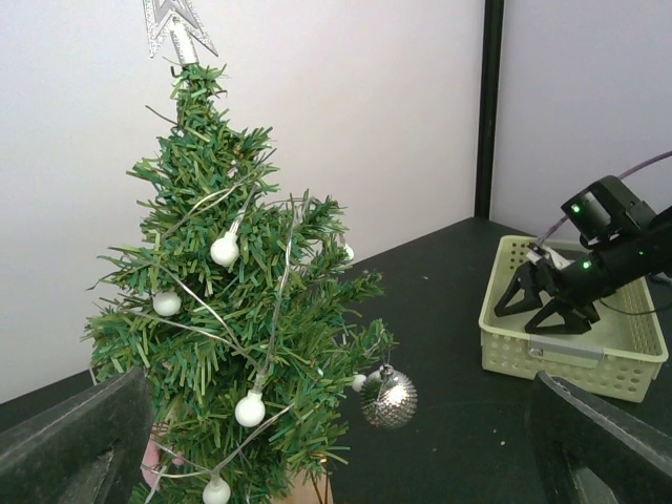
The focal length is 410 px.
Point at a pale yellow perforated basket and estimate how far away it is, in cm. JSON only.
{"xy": [612, 361], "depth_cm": 48.0}
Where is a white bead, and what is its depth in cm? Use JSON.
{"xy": [166, 303], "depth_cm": 23.3}
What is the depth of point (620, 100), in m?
0.763
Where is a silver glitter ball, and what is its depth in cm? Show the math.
Location: (389, 394)
Edges: (373, 423), (404, 373)
Size in pixels = sqrt((404 - 373)^2 + (423 - 373)^2) = 59 px
Real size: about 4.7 cm
Depth = focal length * real size / size in pixels = 410 * 4.7 / 59 = 32.7 cm
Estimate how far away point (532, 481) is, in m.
0.434
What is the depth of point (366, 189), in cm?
88.4
